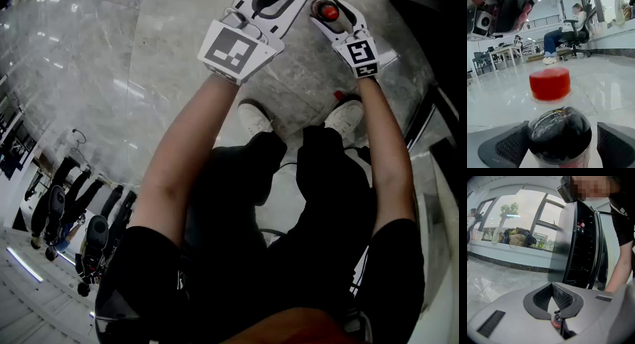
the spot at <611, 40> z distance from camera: 106 centimeters
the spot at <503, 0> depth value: 12 centimeters
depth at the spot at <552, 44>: 152 centimeters
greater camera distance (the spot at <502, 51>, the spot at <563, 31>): the spot at <502, 51>
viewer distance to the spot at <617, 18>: 72 centimeters
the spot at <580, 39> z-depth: 144 centimeters
